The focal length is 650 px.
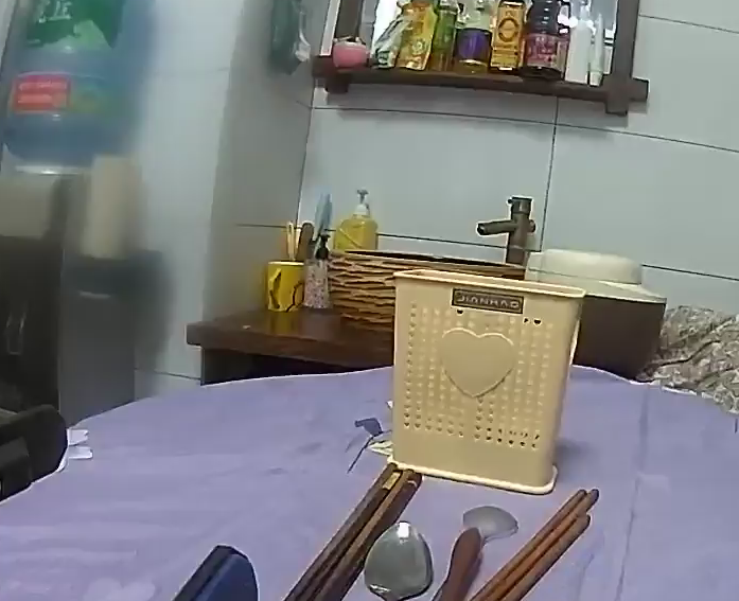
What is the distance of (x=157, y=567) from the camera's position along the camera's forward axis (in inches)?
13.02

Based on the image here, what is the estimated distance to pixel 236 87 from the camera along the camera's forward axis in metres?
1.231

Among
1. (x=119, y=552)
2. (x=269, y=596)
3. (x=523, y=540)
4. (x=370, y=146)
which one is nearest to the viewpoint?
(x=269, y=596)

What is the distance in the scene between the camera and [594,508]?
43.8 centimetres

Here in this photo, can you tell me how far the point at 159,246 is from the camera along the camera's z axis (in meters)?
1.259

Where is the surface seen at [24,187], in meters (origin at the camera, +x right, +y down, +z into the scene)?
(-0.606, -0.202, 1.008)

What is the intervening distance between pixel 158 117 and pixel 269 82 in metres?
0.257

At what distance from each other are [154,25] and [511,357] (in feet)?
3.744

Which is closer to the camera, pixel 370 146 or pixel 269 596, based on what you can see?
pixel 269 596

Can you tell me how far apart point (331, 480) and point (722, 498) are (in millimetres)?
312

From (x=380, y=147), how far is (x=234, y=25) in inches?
19.36

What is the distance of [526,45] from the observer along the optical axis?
51.80 inches

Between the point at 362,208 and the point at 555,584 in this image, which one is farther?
the point at 362,208

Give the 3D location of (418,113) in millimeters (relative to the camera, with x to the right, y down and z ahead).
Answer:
(102, -442, 1504)

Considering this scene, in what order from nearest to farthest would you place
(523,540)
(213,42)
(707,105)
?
(523,540) → (213,42) → (707,105)

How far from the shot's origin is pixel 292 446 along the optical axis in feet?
1.769

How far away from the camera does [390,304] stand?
1.101m

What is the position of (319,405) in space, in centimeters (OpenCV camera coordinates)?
(-5.3, 10.7, 66.9)

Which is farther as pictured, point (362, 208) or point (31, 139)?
point (362, 208)

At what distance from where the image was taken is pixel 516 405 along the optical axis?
18.45 inches

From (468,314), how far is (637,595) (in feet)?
0.767

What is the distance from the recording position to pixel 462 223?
1490 millimetres

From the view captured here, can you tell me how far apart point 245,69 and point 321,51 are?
36.0cm
